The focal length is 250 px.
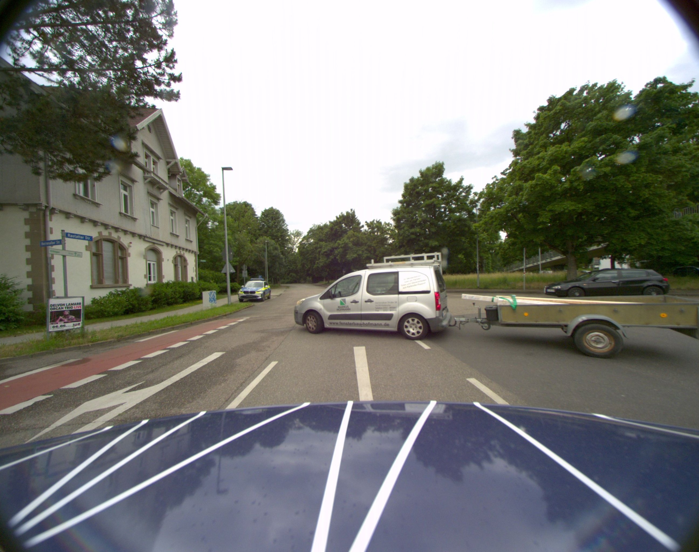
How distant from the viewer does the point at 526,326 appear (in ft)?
15.2

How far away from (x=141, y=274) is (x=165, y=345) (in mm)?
13003

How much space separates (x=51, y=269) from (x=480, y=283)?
2853 centimetres

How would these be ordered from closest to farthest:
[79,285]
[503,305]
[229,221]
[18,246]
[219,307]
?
[503,305] → [18,246] → [79,285] → [219,307] → [229,221]

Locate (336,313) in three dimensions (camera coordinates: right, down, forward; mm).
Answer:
(-379, 890, 6276)

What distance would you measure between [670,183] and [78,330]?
27.9m

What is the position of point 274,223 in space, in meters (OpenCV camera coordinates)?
(-19.06, -13.73, 60.84)

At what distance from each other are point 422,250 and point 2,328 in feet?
91.4

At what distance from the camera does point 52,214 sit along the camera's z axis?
33.2 feet

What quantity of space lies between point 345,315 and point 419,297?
1843 millimetres

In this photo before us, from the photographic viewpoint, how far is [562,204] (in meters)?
14.3

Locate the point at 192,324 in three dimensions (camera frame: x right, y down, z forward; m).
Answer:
(-6.17, 1.80, 9.58)

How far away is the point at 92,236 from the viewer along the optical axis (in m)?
12.3

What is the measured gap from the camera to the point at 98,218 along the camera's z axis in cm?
1252

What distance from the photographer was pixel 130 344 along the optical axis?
24.1 ft

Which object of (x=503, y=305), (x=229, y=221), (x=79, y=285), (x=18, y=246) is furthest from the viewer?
(x=229, y=221)

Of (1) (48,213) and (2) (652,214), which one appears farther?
(2) (652,214)

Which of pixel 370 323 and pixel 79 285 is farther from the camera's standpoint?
pixel 79 285

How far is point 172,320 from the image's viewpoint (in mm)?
10339

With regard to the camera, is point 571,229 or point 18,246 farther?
point 571,229

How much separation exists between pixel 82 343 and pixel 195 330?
2759mm

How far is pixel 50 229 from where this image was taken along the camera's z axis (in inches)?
400

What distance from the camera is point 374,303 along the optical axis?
19.1ft
